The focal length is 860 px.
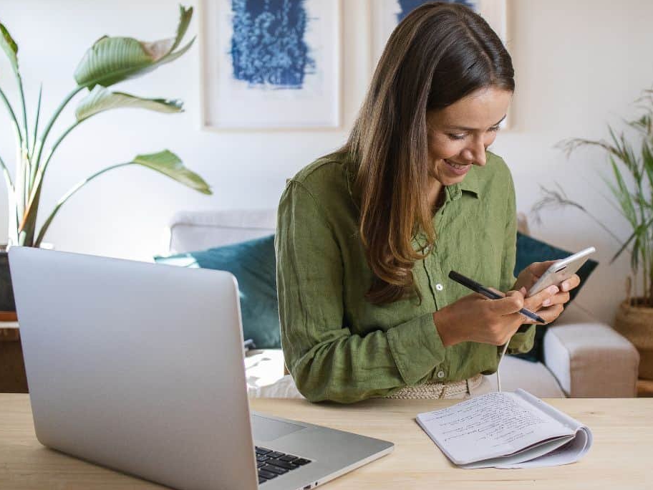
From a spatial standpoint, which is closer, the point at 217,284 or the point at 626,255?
the point at 217,284

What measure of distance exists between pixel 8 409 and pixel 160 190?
2221mm

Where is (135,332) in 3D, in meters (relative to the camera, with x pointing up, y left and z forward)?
(-0.10, 0.21, 0.98)

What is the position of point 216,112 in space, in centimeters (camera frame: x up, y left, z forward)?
(54, 44, 352)

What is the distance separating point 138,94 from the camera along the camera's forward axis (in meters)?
3.50

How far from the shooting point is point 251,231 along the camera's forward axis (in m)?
3.21

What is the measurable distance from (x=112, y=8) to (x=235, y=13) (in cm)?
49

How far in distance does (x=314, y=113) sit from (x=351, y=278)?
82.1 inches

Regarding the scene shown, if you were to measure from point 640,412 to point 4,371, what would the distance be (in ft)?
7.36

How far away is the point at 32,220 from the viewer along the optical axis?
116 inches

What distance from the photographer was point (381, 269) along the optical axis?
1459 mm

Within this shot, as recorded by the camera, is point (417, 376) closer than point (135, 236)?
Yes

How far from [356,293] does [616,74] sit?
7.74 feet

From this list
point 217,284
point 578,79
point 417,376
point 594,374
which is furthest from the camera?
point 578,79

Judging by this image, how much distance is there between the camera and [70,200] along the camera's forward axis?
3.54 m

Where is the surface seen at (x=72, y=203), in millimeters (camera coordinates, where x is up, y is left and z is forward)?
(169, 1025, 3542)

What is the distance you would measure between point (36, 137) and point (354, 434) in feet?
6.99

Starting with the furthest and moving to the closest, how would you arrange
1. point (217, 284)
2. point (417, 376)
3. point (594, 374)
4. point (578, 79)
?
point (578, 79) → point (594, 374) → point (417, 376) → point (217, 284)

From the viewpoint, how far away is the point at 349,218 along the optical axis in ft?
4.87

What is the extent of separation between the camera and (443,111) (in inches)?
55.2

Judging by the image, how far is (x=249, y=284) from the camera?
9.69ft

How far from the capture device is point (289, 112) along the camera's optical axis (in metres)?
3.50

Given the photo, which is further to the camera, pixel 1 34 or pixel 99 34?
pixel 99 34
